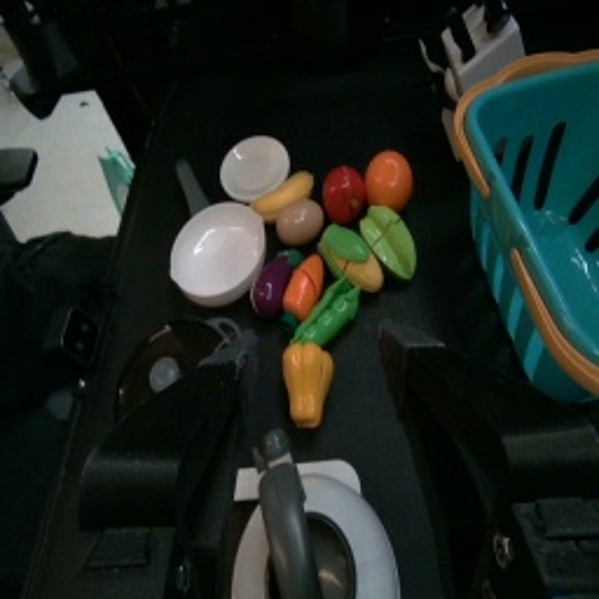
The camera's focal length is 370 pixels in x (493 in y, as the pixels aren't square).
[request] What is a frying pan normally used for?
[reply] Frying food
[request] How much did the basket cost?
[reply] Can't tell from the photo.
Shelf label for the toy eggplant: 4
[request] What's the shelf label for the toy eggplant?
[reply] 4
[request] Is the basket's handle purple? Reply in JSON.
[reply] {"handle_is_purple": false, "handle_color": "orange"}
[request] How far away does the spot @ 310,382 sit from the point where this was shot? (Unit: inches)
[reply] 13.7 inches from the camera.
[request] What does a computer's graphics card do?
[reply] It renders images and video for display on a screen.
[request] Depth of point 291,293 from the viewer? (Unit: inches)
[reply] Maybe 15.9 inches.
